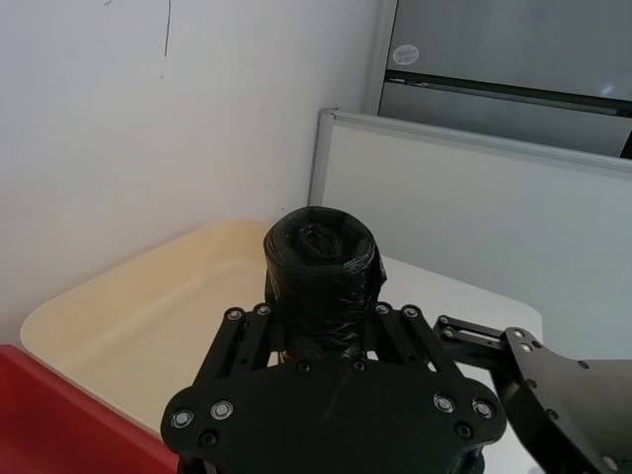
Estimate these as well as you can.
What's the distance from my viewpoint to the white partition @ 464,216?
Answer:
roughly 0.782 meters
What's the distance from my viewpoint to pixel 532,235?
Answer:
roughly 0.748 meters
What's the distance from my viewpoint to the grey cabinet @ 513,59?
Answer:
roughly 0.904 meters
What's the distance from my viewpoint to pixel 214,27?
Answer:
roughly 0.481 meters
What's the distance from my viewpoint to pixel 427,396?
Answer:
roughly 0.109 meters
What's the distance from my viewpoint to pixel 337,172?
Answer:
roughly 0.850 meters
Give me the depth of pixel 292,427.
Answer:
roughly 0.101 meters
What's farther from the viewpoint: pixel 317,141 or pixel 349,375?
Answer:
pixel 317,141
